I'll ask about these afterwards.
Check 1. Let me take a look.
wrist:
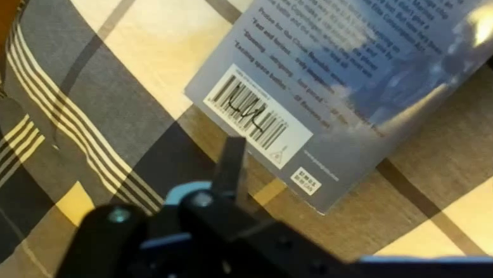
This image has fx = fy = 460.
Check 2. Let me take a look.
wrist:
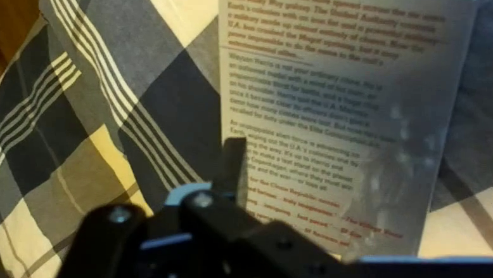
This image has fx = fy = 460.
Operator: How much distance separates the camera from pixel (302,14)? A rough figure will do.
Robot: Approximately 0.19 m
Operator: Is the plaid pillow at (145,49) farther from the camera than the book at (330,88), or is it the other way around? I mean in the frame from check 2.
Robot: The plaid pillow
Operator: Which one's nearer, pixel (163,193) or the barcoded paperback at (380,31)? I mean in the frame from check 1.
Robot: The barcoded paperback at (380,31)
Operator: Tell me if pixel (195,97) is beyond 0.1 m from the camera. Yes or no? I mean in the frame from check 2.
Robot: Yes
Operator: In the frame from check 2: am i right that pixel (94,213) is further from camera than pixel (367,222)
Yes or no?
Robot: No
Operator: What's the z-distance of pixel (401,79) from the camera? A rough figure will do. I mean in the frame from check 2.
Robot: Approximately 0.18 m
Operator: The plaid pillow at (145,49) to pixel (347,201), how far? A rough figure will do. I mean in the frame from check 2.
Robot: Approximately 0.16 m
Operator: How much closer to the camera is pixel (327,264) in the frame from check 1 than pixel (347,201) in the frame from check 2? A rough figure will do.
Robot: 0.14 m
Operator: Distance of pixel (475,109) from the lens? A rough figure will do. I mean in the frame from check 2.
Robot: Approximately 0.20 m
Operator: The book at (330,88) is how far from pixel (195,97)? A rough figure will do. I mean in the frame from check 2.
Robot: Approximately 0.11 m
